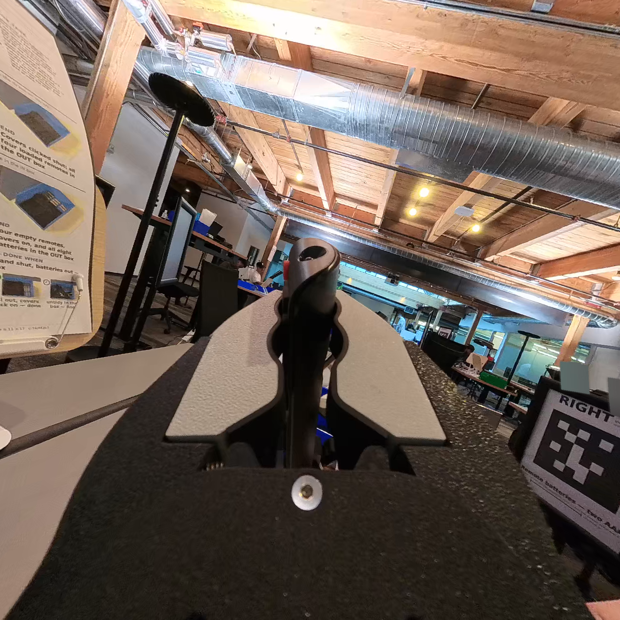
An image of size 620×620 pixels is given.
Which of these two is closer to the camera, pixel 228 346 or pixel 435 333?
pixel 228 346

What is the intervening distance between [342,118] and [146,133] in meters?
4.16

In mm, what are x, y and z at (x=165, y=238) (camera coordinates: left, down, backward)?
(1446, -716, -2604)

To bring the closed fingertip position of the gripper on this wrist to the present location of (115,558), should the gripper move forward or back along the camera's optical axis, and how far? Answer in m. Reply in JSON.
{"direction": "back", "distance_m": 0.103}

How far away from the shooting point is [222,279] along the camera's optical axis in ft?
5.16

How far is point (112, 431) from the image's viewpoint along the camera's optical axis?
6.3 centimetres

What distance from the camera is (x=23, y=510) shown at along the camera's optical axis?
0.25m

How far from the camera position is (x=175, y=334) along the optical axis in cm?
302.9

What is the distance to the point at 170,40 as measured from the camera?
8.016 feet

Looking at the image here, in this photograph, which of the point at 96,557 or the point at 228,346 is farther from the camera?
the point at 228,346

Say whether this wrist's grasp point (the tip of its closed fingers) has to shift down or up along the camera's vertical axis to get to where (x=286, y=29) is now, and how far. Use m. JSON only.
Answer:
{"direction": "up", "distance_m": 2.202}

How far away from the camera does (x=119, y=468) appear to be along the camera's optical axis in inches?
2.20

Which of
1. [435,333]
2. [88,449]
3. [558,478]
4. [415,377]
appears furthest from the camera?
[435,333]

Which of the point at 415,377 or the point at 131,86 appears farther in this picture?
the point at 131,86

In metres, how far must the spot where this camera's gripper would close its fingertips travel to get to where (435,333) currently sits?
2.16

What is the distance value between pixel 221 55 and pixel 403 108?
5.819 ft

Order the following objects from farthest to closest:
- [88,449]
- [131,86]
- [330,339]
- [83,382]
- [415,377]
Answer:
[131,86] > [83,382] > [88,449] > [330,339] > [415,377]

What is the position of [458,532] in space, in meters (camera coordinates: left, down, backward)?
(-0.025, 0.038, -0.045)

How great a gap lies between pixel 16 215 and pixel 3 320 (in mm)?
111

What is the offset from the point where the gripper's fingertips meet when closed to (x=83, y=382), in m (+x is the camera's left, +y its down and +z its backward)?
(0.408, 0.138, -0.326)

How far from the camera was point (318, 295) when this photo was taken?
10.2cm

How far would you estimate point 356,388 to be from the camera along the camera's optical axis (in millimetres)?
76

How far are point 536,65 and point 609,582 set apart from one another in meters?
2.57

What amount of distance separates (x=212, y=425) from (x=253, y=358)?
0.96 inches

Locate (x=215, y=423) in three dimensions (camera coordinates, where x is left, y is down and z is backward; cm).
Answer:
(2.4, 2.8, -6.5)

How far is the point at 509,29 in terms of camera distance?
1670 millimetres

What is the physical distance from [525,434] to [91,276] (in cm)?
101.7
